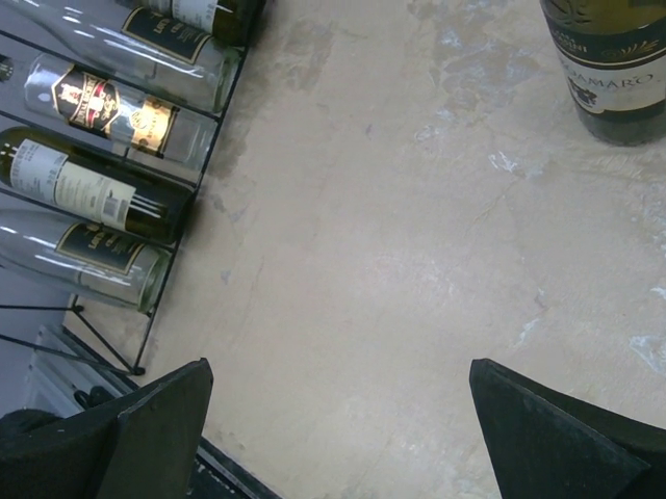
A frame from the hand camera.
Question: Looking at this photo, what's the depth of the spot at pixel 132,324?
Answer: Approx. 61.5 cm.

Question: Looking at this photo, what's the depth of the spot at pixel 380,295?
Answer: Approx. 40.8 cm.

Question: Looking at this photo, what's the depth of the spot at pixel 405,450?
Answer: Approx. 37.1 cm.

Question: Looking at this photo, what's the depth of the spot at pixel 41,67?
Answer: Approx. 49.0 cm.

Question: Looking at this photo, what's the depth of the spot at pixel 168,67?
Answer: Approx. 49.9 cm.

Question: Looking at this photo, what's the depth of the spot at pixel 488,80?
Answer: Approx. 38.0 cm.

